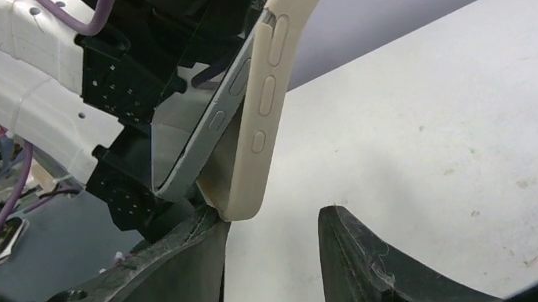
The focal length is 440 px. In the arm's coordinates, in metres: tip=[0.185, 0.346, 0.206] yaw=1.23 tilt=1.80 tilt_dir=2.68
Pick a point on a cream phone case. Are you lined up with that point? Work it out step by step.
Cream phone case: at (235, 173)
Spot straight below the gripper: (272, 211)
Gap right in the picture ≈ 0.004 m
Gap up in the picture ≈ -0.019 m (measured parallel to the ground, though from here the point appears above the landing spot)
Picture right, in the arm's axes = (cos(yaw), sin(yaw)) = (cos(1.23), sin(1.23)) = (0.334, 0.942)
Picture up, in the arm's axes = (-sin(yaw), cos(yaw)) = (-0.942, 0.334)
Move = gap right × picture right + gap up × picture up = 0.004 × (0.334, 0.942) + (-0.019) × (-0.942, 0.334) = (0.019, -0.003) m
Target = tip + move = (0.185, 0.346) + (0.019, -0.003) = (0.204, 0.343) m
Distance to move = √(0.019² + (-0.003)²) = 0.019 m
Lined up (within 0.02 m)? 0.019 < 0.02, so yes
